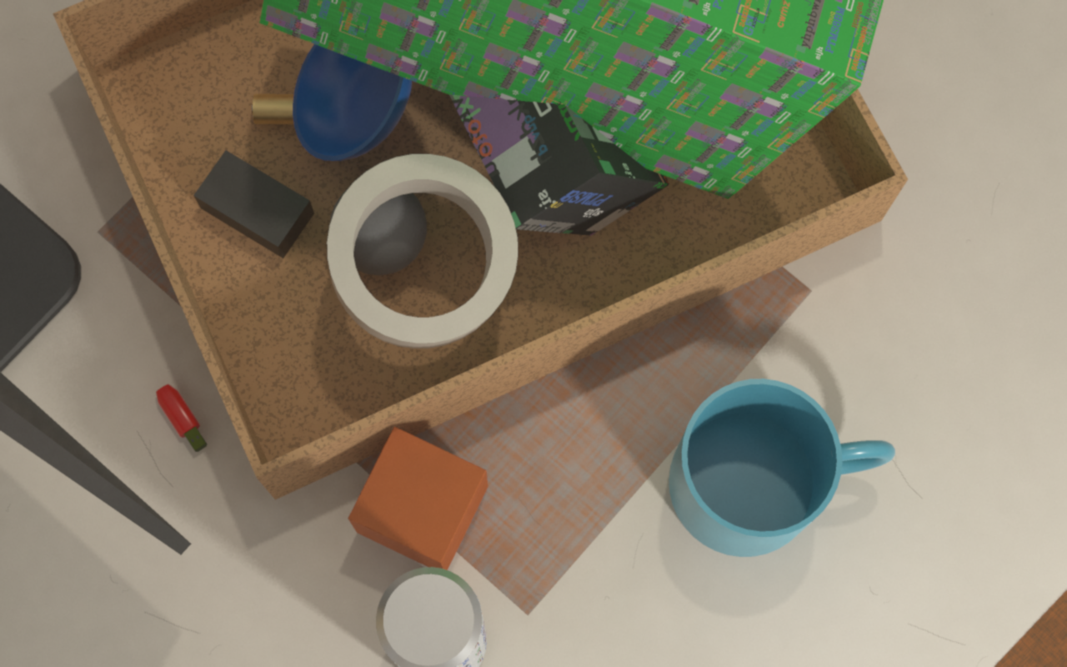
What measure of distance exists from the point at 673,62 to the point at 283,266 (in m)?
0.298

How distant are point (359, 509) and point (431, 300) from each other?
0.148m

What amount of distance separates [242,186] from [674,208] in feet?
0.852

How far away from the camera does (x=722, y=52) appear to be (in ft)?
2.760

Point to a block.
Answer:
(254, 203)

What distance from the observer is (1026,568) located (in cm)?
100.8

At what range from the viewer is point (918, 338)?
1042 mm

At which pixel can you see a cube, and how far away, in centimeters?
(418, 500), 95.7 centimeters

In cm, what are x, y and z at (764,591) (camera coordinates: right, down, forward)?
(13.3, 14.8, 100.3)

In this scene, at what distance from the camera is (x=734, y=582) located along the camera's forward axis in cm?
100.4

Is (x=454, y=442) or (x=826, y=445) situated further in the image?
(x=454, y=442)

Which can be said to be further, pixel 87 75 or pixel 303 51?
pixel 303 51

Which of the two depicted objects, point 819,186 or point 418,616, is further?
point 819,186

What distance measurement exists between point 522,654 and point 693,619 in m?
0.100

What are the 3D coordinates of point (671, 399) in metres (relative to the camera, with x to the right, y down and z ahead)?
(0.081, 0.039, 1.031)

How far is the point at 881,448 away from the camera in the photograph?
0.954 m

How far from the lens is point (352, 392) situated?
3.371 feet

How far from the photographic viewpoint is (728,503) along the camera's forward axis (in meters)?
1.011

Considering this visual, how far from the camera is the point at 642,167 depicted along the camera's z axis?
100.5 centimetres
